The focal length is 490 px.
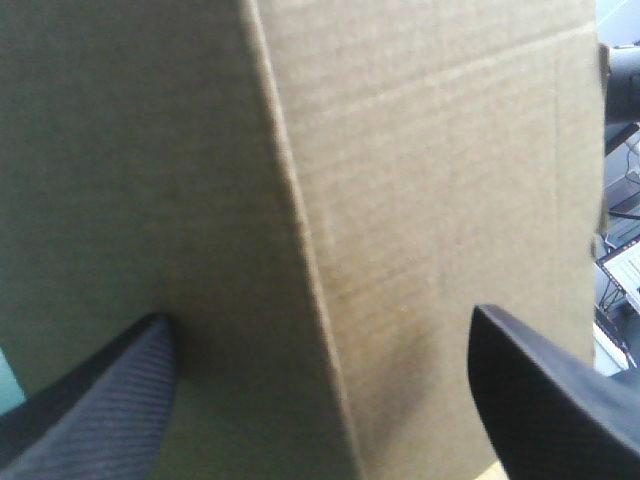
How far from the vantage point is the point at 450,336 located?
0.139 meters

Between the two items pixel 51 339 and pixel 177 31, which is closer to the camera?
pixel 177 31

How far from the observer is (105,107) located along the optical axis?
0.106 m

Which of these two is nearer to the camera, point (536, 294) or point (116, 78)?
point (116, 78)

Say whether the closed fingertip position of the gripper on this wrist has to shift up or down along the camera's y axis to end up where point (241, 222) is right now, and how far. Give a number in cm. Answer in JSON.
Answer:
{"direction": "up", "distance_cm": 3.0}

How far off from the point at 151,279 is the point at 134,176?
0.085ft

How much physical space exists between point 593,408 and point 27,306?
0.453 ft

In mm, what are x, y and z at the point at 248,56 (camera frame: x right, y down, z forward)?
(-12, -29, 91)

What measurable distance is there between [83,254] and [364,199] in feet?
0.233

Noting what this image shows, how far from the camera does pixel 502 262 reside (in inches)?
5.78

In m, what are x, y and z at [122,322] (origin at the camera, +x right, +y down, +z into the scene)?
(-0.050, 0.028, 0.128)

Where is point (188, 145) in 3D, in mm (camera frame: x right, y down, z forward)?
(-26, -14, 102)

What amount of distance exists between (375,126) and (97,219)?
2.71 inches

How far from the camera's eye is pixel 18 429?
0.071m

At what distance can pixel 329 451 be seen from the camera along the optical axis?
12.2 cm

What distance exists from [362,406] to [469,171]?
6.6 centimetres

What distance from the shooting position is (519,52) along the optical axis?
13.5 centimetres

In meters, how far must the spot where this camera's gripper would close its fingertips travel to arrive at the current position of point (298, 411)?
0.017

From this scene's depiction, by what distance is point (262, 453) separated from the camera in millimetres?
130

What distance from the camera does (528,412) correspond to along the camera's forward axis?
3.58 inches

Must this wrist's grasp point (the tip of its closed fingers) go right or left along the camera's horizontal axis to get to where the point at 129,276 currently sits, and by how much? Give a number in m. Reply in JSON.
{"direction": "left", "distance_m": 0.047}

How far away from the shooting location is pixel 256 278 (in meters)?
0.109

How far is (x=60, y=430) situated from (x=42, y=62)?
0.251 ft

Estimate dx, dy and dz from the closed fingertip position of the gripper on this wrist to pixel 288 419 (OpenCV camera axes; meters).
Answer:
(-0.008, 0.019, 0.002)

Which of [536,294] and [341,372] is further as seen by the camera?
[536,294]
